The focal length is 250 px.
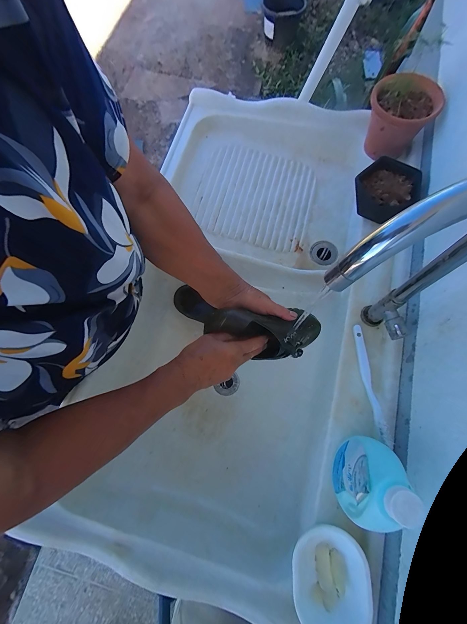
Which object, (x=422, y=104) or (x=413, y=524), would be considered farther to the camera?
(x=422, y=104)

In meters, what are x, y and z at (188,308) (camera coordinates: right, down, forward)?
(-0.109, -0.004, 0.618)

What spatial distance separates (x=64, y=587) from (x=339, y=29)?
2.09m

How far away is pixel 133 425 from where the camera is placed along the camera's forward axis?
0.29m

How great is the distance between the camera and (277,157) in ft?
2.28

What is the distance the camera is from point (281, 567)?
0.38 meters

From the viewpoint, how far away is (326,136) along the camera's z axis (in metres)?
0.66

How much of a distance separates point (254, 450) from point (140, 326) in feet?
1.32

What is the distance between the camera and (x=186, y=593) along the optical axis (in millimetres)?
330

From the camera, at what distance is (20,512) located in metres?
0.22

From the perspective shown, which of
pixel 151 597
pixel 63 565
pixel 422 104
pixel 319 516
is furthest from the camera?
pixel 63 565

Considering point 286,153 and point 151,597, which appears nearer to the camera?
point 286,153

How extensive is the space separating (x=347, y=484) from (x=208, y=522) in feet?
0.99

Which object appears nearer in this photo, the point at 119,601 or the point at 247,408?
the point at 247,408

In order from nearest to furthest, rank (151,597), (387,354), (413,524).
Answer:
(413,524), (387,354), (151,597)

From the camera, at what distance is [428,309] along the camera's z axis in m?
0.37

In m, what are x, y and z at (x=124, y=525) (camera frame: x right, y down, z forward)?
(-0.184, 0.363, 0.402)

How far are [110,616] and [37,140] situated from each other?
5.140 feet

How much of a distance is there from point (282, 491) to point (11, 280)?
0.57m

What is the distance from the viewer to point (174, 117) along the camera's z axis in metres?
2.05

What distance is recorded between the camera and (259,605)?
0.33 metres

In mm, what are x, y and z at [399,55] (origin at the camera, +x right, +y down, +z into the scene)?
(628, -951, 977)

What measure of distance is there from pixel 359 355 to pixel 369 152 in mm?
481
